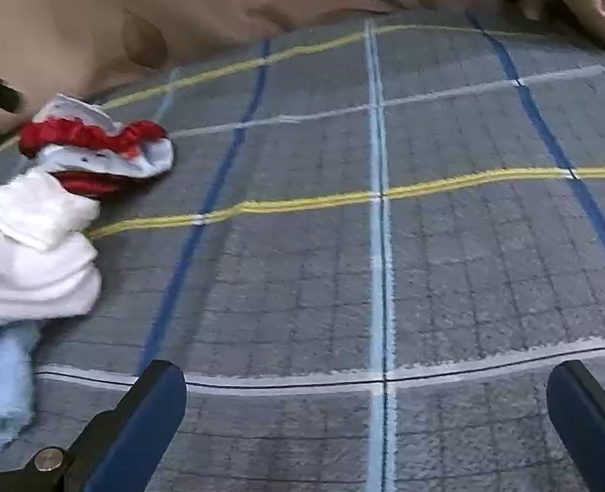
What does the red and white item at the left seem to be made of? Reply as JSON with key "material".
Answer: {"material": "fabric"}
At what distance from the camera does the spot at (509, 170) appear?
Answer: 21.2 centimeters
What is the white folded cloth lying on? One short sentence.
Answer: The white folded cloth is lying on a grey checked fabric surface with coloured stripes.
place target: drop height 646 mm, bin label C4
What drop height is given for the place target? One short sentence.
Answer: The drop height is 646 mm.
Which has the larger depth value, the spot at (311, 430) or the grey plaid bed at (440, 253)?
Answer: the grey plaid bed at (440, 253)
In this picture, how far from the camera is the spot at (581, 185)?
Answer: 18.9 centimeters
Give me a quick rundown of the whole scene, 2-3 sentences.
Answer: A grey checked cover with blue, yellow and white stripes fills most of the view, with brown fabric along the top. Some cloth items in white, light blue and red-and-white are bunched up at the left edge. Dark gripper fingers show in the lower left and lower right.
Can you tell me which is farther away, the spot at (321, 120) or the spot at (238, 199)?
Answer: the spot at (321, 120)
